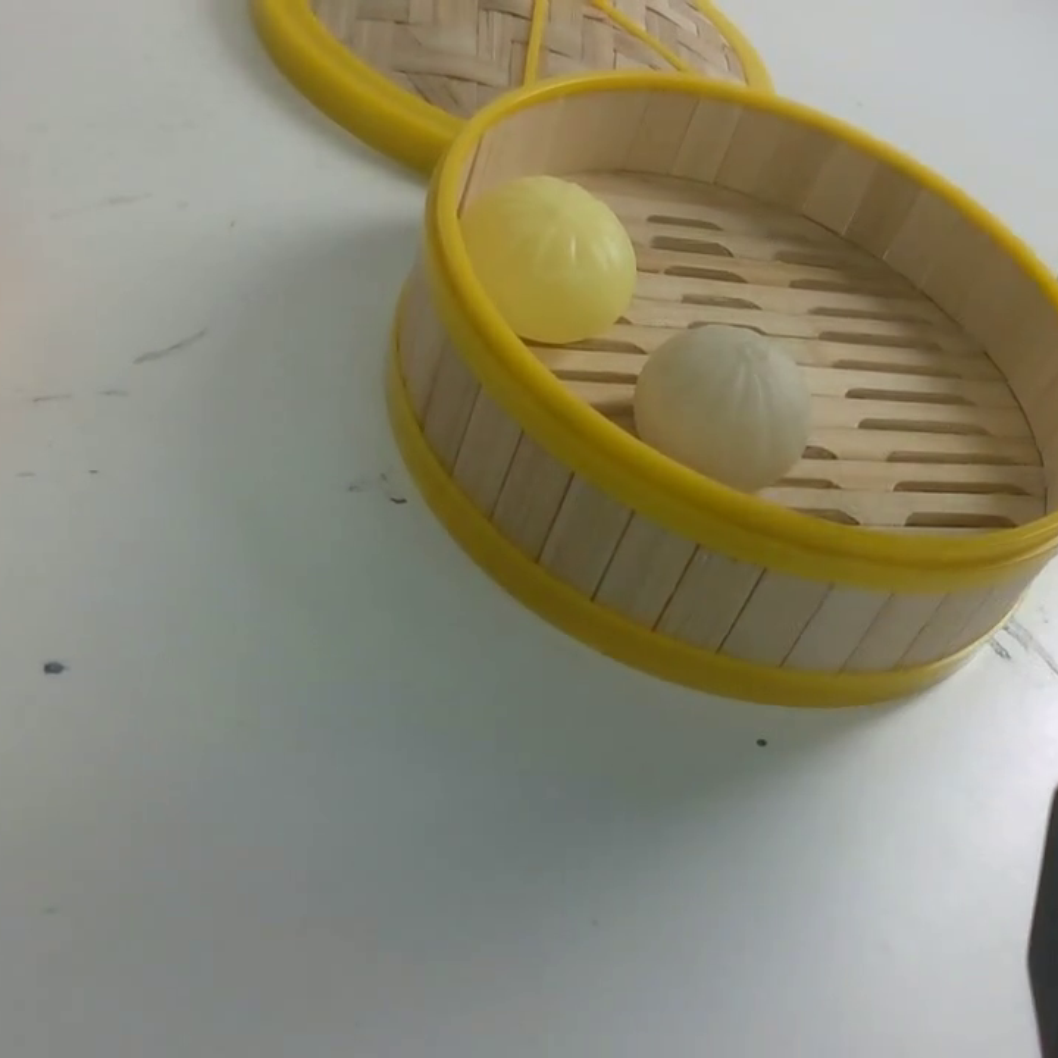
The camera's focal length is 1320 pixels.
What's the actual width across the basket? A rough figure will do. Reply in plain English. Answer: roughly 0.19 m
